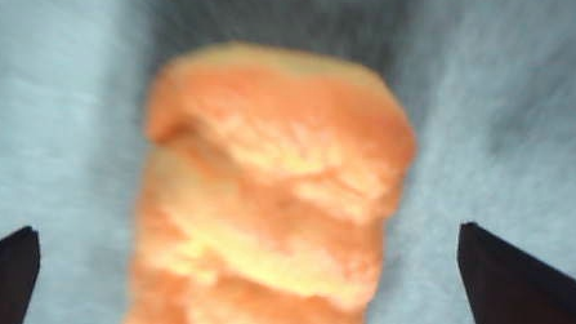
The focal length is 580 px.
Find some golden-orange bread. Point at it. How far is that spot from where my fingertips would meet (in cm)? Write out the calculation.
Where the fingertips would meet: at (253, 243), depth ~ 12.3 cm
Golden-orange bread: at (264, 223), depth ~ 12.0 cm
Ahead = object depth - fingertip depth = 12.0 - 12.3 = -0.3 cm
Right of the fingertips ~ 0.2 cm
Down from the fingertips ~ -0.5 cm
Straight-line distance = sqrt(ahead**2 + right**2 + down**2) = sqrt((-0.3)**2 + 0.2**2 + (-0.5)**2) = 0.6 cm
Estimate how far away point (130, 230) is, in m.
0.17
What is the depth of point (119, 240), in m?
0.17
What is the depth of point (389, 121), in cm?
12.1
